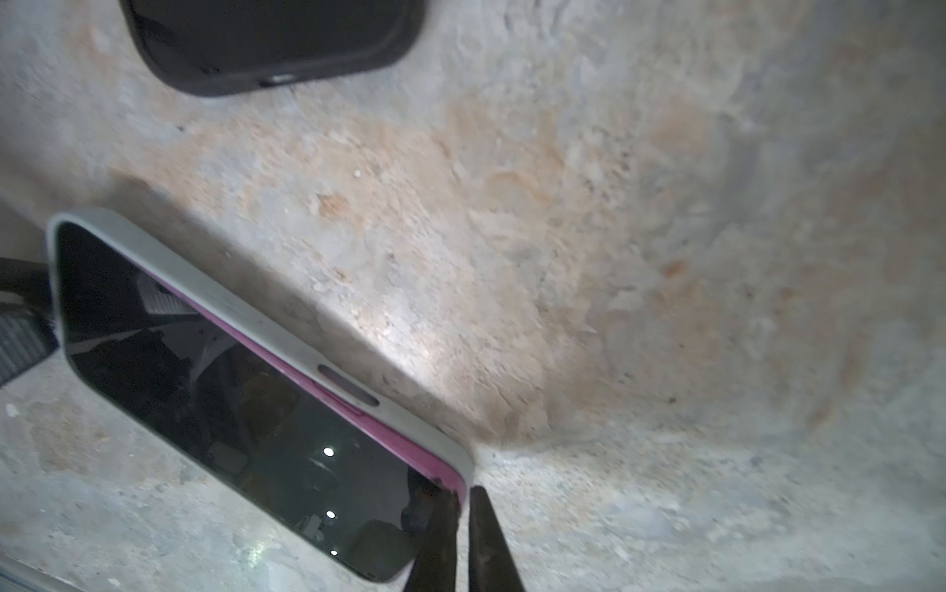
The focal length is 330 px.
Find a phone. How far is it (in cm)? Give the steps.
Location: (215, 46)
Edges: (137, 47), (409, 47)
Span in pixels = 409 - 137 = 272 px
Actual span ≈ 6.8 cm
Distance from the camera = focal length × actual span / span in pixels = 330 × 6.8 / 272 = 8.2 cm
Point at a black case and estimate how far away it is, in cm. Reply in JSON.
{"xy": [198, 79], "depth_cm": 8.2}
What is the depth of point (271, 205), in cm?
9.9
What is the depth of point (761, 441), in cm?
9.2
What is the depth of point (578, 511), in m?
0.11
